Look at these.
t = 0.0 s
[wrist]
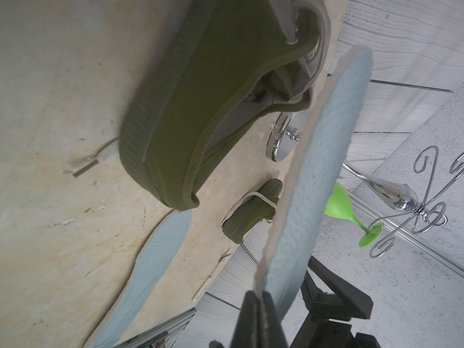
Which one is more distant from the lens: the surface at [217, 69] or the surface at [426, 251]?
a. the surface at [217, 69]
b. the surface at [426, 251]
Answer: b.
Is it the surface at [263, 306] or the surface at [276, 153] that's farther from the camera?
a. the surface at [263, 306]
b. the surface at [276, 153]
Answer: b.
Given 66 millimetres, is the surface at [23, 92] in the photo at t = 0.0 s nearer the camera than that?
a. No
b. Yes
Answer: a.
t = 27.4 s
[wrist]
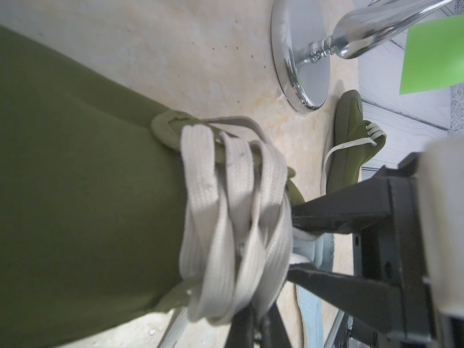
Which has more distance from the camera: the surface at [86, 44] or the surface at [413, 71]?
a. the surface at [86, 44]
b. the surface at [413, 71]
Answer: b.
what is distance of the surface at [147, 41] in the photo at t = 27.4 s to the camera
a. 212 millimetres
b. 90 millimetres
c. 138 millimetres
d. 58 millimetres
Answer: c.
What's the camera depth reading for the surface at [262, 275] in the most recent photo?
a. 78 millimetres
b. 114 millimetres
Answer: a.
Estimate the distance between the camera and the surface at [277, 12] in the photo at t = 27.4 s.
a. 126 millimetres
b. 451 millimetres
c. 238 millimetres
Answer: c.
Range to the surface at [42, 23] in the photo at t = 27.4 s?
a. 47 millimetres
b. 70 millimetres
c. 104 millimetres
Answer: c.
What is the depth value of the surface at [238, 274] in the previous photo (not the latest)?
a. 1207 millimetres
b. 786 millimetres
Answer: b.
